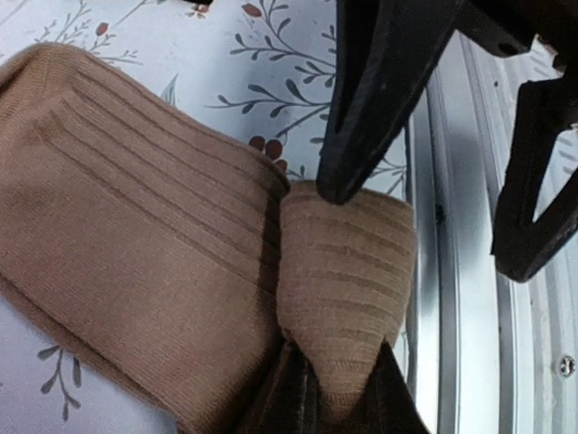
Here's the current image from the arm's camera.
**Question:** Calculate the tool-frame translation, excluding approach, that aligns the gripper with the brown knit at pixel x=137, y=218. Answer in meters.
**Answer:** 0.061 m to the left, 0.032 m up

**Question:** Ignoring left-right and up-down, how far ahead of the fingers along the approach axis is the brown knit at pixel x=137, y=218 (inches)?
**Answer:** 0.8 in

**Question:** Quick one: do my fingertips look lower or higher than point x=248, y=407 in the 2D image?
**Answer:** higher

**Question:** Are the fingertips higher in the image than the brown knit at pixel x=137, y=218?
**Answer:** no

